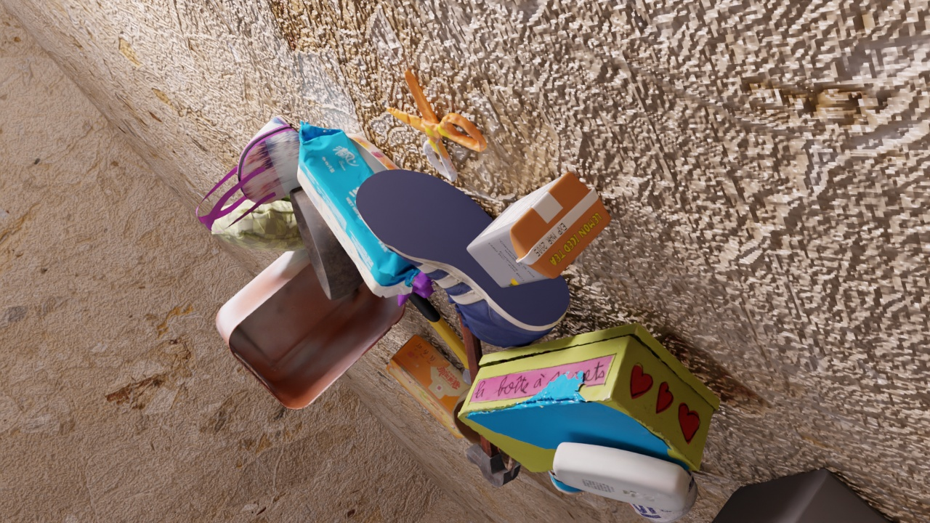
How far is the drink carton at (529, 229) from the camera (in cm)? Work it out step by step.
Edges: (496, 283), (594, 189)
True size ~ 10.8 cm
Size in pixels = sqrt((594 - 496)**2 + (283 - 189)**2) = 136 px
Focal length ~ 670 px
Depth = focal length * true size / size in pixels = 670 * 10.8 / 136 = 53.2 cm
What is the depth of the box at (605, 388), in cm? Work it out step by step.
Edges: (464, 400), (719, 401)
True size ~ 24.0 cm
Size in pixels = sqrt((719 - 464)**2 + (401 - 400)**2) = 255 px
Depth = focal length * true size / size in pixels = 670 * 24.0 / 255 = 63.1 cm
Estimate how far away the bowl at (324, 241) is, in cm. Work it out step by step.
Edges: (295, 189), (348, 295)
True size ~ 16.4 cm
Size in pixels = sqrt((348 - 295)**2 + (295 - 189)**2) = 119 px
Depth = focal length * true size / size in pixels = 670 * 16.4 / 119 = 92.3 cm
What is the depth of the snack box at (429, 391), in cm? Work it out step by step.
Edges: (388, 363), (463, 436)
True size ~ 19.2 cm
Size in pixels = sqrt((463 - 388)**2 + (436 - 363)**2) = 105 px
Depth = focal length * true size / size in pixels = 670 * 19.2 / 105 = 122.5 cm
